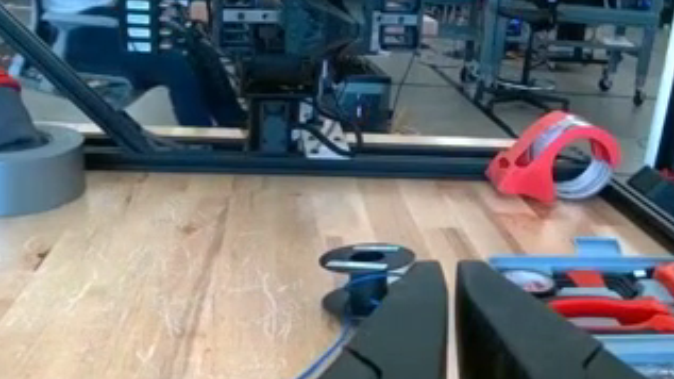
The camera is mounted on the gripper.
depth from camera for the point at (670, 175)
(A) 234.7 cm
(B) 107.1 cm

A

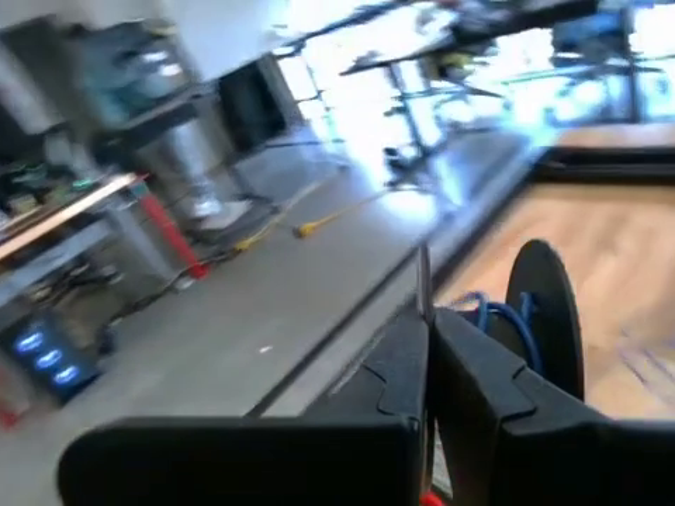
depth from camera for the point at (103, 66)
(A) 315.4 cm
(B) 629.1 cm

A

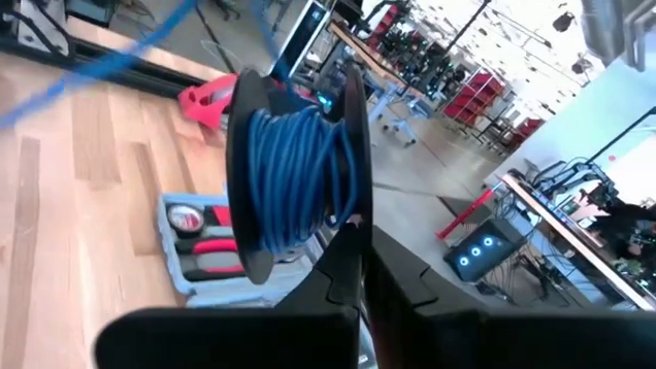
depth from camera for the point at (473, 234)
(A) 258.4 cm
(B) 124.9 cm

A

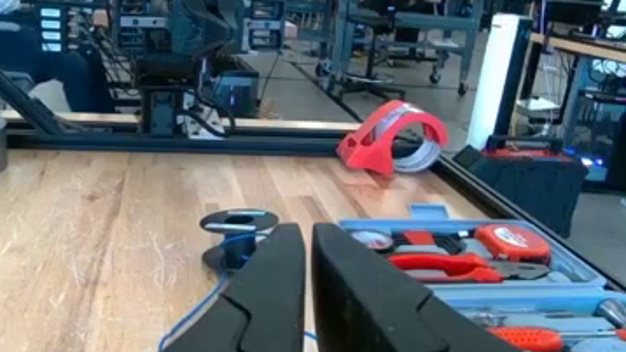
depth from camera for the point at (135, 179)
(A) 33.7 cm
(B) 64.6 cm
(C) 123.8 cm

B

